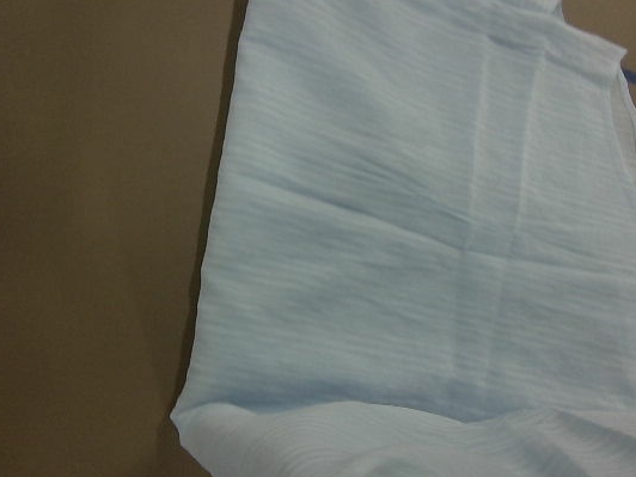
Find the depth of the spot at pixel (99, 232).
About 29.8 cm.
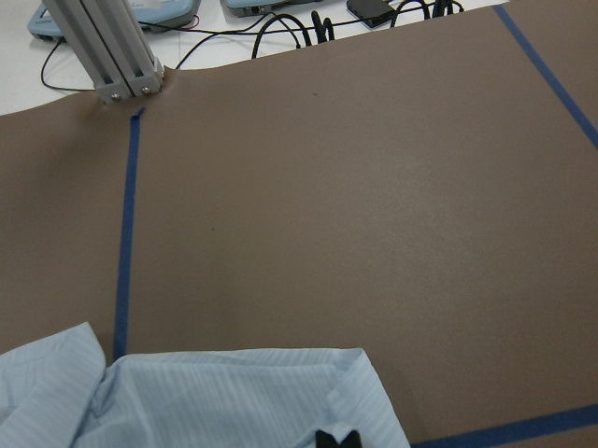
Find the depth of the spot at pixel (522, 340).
About 27.7 cm.
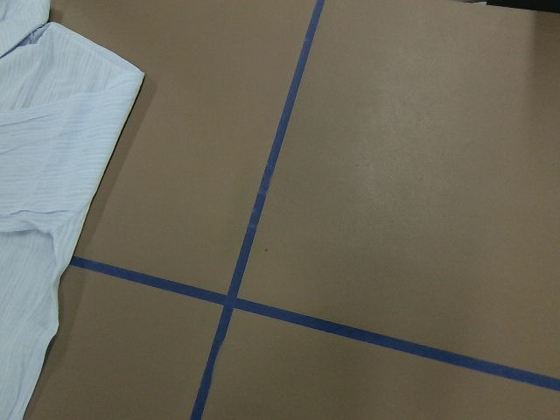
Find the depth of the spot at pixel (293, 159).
About 43.5 cm.
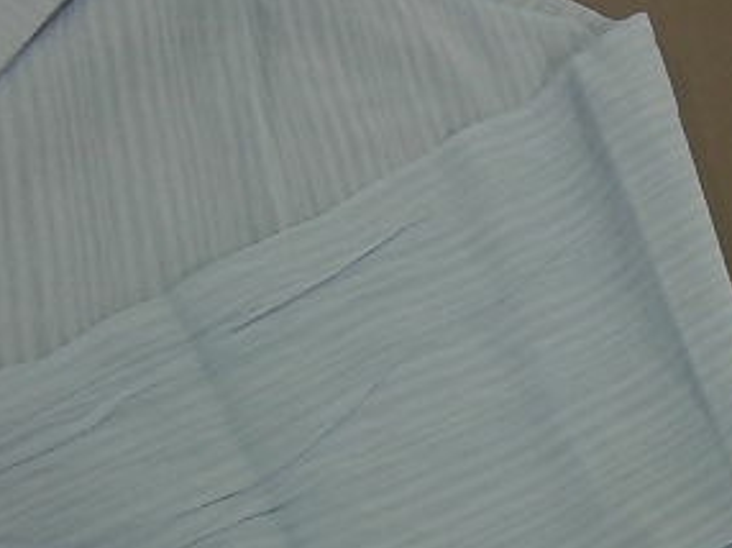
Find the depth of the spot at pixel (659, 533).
About 33.8 cm.
